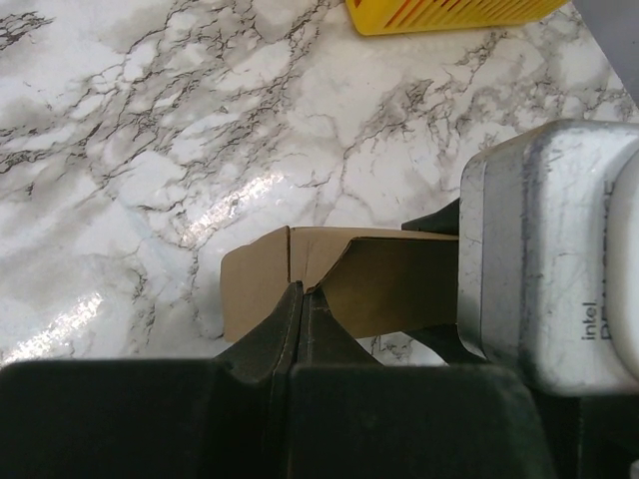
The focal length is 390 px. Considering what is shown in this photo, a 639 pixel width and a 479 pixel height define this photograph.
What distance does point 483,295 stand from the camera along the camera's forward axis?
0.067m

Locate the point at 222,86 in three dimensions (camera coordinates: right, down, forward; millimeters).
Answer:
(-74, -117, 288)

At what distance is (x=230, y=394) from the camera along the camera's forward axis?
4.2 centimetres

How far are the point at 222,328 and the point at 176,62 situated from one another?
0.626ft

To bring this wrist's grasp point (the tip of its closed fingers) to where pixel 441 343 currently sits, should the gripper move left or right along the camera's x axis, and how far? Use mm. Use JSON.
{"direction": "right", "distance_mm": 62}

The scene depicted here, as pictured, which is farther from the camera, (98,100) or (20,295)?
(98,100)

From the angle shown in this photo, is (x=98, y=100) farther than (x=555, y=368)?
Yes

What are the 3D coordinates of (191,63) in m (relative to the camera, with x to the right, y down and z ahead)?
(-0.095, -0.131, 0.282)

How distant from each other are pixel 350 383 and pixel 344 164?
29.7 centimetres

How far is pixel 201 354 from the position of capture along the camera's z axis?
9.82 inches

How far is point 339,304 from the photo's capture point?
0.172 m

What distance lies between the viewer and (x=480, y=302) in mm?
68

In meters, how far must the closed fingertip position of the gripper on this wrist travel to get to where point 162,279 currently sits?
0.138

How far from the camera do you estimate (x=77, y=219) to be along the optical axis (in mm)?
235

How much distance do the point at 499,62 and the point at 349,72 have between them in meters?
0.195

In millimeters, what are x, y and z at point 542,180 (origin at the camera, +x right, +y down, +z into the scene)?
(31, -9, 55)

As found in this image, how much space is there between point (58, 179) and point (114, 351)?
11.0cm

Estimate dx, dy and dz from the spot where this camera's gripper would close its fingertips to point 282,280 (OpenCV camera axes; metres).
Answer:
(-0.012, -0.002, 0.026)

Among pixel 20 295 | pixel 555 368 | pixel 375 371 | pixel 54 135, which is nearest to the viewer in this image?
pixel 375 371

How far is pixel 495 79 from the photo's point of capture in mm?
413

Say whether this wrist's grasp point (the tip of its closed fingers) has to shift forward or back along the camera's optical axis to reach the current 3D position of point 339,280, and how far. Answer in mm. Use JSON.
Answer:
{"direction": "forward", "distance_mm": 23}

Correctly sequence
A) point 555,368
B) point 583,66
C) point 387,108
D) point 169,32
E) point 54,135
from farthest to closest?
point 583,66
point 387,108
point 169,32
point 54,135
point 555,368

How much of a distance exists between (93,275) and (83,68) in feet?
0.447

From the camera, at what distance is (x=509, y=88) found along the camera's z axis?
16.50 inches

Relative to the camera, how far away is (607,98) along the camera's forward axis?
1.616ft

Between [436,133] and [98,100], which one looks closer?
[98,100]

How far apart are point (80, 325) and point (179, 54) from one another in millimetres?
196
